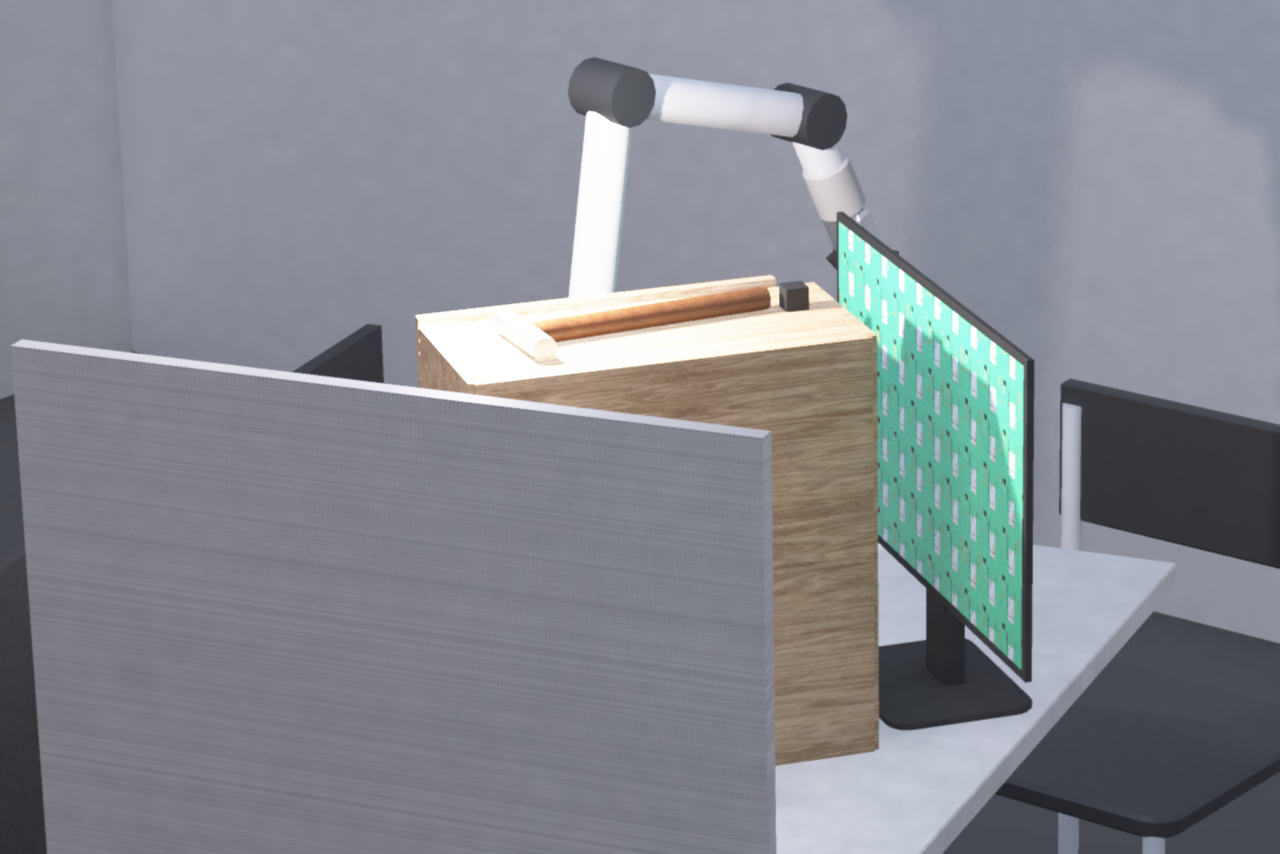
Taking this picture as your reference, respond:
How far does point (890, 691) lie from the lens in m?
4.881

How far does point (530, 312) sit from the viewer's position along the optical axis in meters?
4.775

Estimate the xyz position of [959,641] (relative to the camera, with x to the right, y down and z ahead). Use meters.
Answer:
(0.350, 0.235, 4.879)

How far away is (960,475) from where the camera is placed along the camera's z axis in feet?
15.522

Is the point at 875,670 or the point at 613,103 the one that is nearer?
the point at 875,670

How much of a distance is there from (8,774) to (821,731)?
90.3cm

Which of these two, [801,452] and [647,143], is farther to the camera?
[647,143]

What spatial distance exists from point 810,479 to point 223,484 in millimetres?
721

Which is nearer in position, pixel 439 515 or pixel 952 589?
pixel 439 515

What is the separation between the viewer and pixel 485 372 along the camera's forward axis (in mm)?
4517

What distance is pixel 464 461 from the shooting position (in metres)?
4.069

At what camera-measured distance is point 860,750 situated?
15.567 feet

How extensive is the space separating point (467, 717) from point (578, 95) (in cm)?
112.7

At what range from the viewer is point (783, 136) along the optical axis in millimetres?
5322

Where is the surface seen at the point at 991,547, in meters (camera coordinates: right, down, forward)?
(0.369, 0.126, 4.667)

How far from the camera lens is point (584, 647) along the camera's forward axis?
13.384 ft

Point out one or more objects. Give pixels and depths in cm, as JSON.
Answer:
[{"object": "block", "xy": [794, 296], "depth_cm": 468.0}]

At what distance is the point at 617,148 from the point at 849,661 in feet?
2.351
